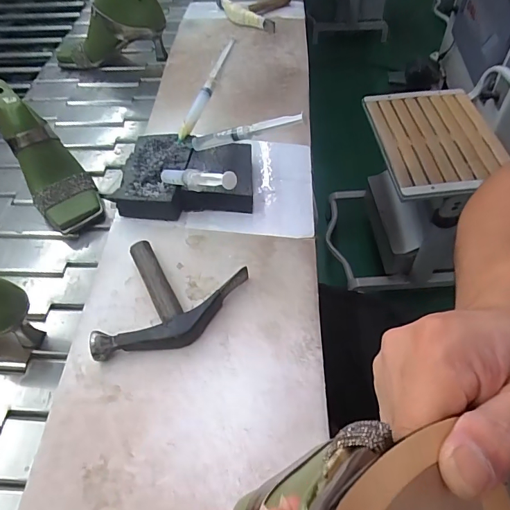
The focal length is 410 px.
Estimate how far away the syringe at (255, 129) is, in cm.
49.1
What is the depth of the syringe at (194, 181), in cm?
43.6
